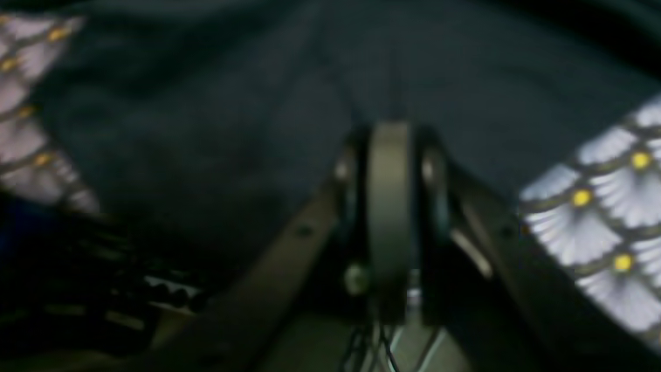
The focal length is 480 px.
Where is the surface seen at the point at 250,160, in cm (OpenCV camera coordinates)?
(-3.3, -1.1, 21.2)

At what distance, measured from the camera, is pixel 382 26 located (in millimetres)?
207

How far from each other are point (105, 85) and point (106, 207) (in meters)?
0.056

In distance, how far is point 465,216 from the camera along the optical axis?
0.271 ft

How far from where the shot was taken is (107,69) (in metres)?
0.236

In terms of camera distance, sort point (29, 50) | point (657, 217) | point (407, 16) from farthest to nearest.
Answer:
point (29, 50), point (407, 16), point (657, 217)

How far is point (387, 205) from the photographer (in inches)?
3.57

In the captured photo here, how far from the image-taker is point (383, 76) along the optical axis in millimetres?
203

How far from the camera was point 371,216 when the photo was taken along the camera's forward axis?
92mm

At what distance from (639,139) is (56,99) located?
0.834 feet

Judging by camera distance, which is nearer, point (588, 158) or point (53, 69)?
point (588, 158)

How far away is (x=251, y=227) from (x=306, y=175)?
0.102ft

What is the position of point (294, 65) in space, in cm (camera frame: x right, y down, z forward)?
(-1.4, -5.3, 21.5)

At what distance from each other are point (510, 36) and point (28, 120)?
0.229m

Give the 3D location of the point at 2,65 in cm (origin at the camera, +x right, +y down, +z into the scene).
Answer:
(-16.2, -6.0, 26.9)

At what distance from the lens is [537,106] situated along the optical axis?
0.595 ft

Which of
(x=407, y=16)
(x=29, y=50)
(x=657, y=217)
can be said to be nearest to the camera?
(x=657, y=217)

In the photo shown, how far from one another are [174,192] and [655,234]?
19.4cm

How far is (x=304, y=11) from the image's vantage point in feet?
0.713

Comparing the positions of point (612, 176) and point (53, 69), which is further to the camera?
point (53, 69)

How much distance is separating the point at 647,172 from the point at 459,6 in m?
0.102

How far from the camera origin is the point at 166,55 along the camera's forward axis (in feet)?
0.754

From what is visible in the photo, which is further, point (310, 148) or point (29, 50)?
point (29, 50)
